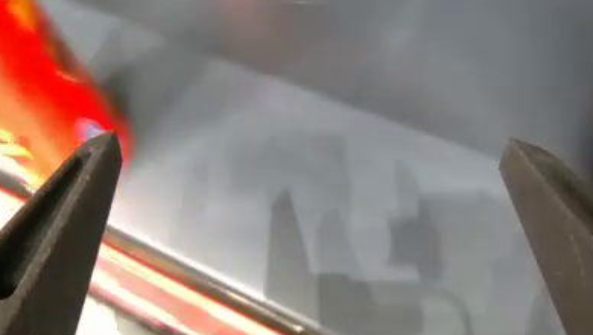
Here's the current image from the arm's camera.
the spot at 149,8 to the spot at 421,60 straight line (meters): 0.192
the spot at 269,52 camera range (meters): 0.318
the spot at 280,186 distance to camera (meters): 0.278
